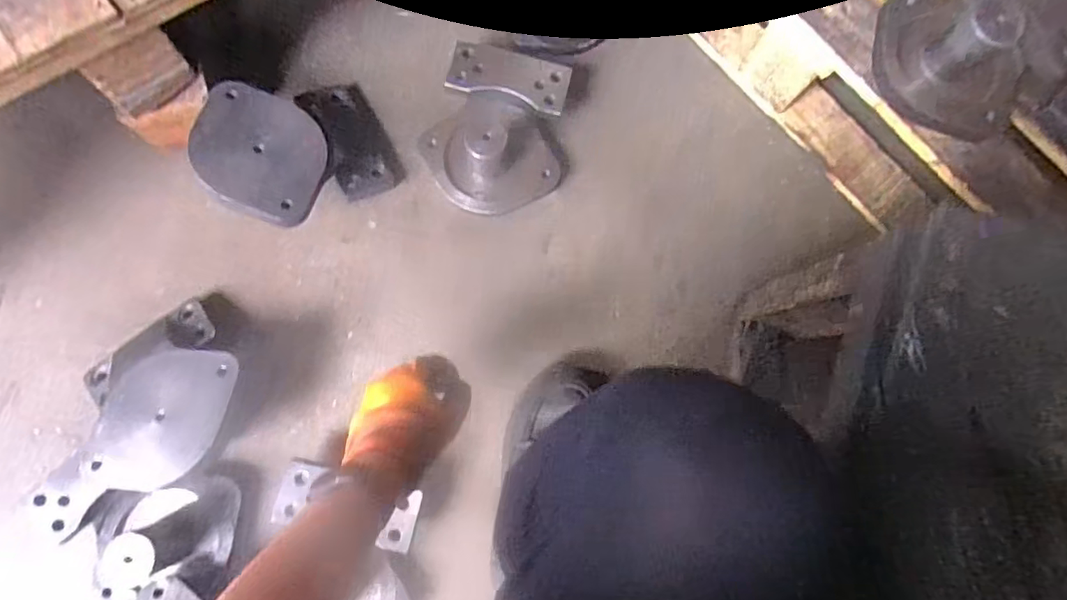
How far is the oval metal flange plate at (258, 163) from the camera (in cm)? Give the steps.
Edge pixels: (193, 124), (324, 178)
Real size ≈ 15.2 cm
Apparent size = √((324 - 193)² + (178 - 124)²) = 142 px
Focal length ≈ 560 px
Depth = focal length · real size / apparent size = 560 · 15.2 / 142 = 59.9 cm
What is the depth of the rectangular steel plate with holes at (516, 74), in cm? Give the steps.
Edge pixels: (450, 62), (568, 92)
Real size ≈ 14.7 cm
Apparent size = √((568 - 450)² + (92 - 62)²) = 122 px
Depth = focal length · real size / apparent size = 560 · 14.7 / 122 = 67.5 cm
